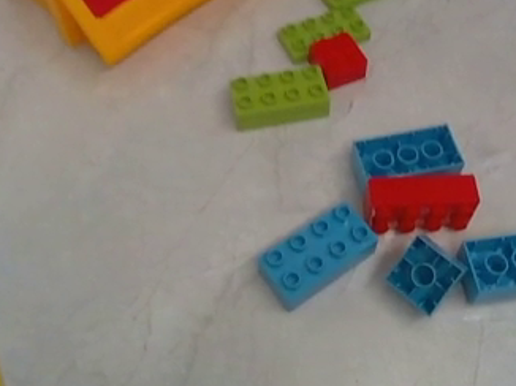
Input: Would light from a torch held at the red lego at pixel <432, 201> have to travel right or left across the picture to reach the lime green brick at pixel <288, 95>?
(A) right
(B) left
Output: B
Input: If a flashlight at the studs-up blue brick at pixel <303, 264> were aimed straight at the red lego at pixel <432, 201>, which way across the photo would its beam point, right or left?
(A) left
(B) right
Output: B
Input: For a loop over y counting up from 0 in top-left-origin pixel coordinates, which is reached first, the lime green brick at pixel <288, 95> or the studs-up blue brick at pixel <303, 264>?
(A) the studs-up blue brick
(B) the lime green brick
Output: B
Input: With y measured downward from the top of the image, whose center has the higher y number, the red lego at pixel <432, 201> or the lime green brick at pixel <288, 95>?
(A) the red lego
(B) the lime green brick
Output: A
